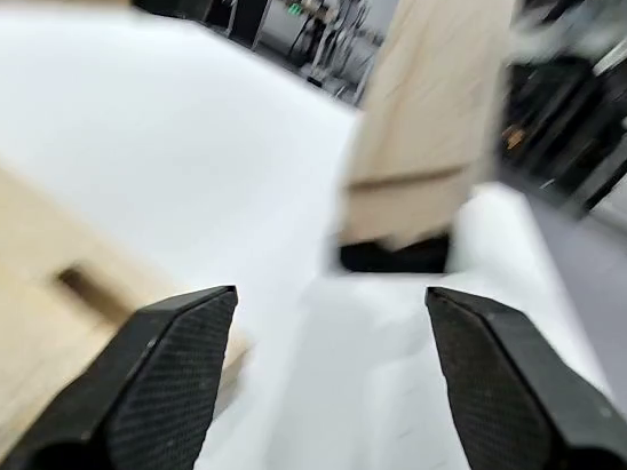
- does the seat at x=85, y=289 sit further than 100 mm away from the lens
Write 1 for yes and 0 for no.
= 1
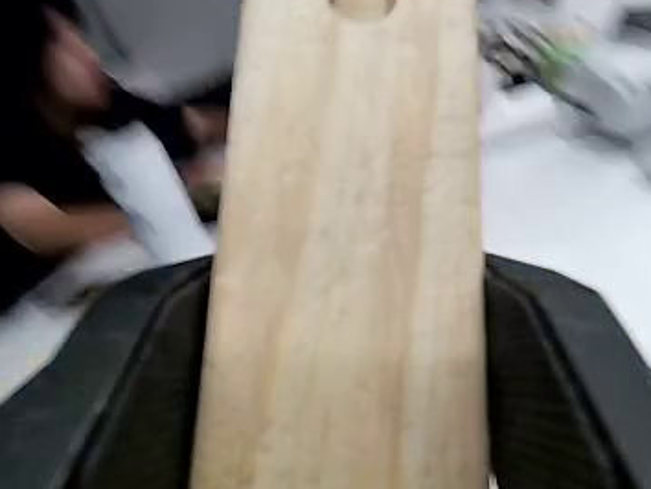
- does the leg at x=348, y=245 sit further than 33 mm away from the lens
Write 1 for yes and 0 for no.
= 1
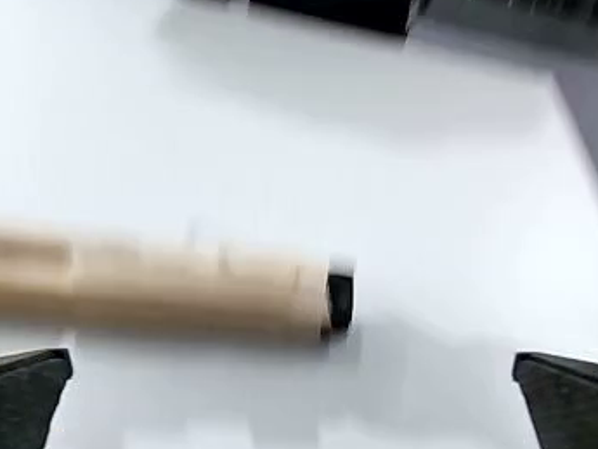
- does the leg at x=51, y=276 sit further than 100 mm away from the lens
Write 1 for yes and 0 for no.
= 1
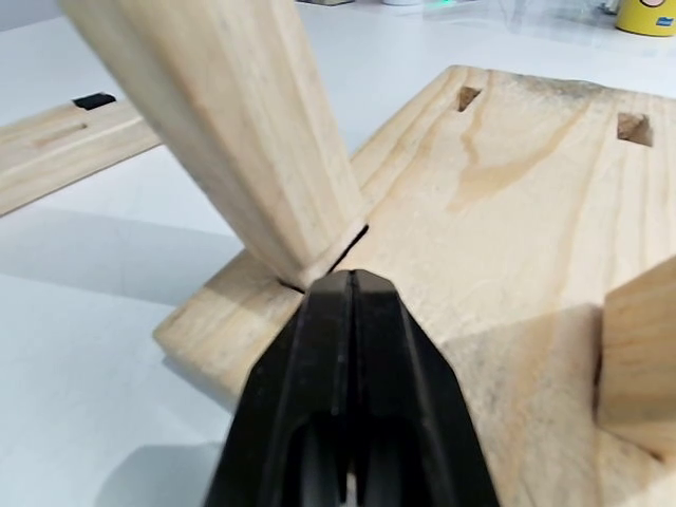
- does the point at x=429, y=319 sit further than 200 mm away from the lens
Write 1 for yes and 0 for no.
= 0
